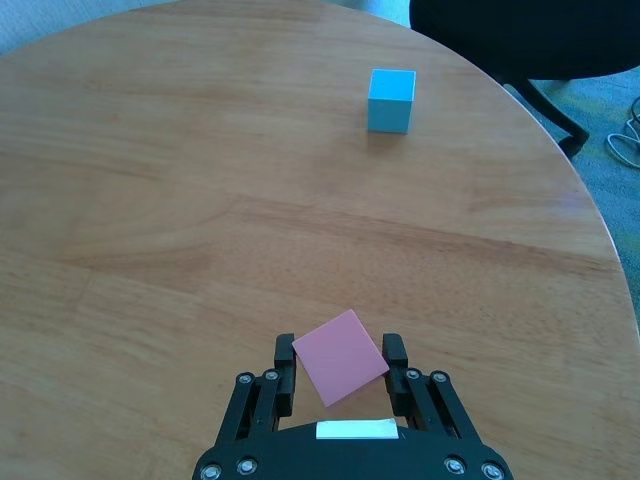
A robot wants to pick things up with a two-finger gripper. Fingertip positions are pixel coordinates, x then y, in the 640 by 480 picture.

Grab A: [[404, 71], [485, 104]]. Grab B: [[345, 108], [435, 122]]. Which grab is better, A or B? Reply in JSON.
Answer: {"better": "B", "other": "misses"}

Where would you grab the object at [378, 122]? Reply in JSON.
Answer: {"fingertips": [[354, 109], [427, 113]]}

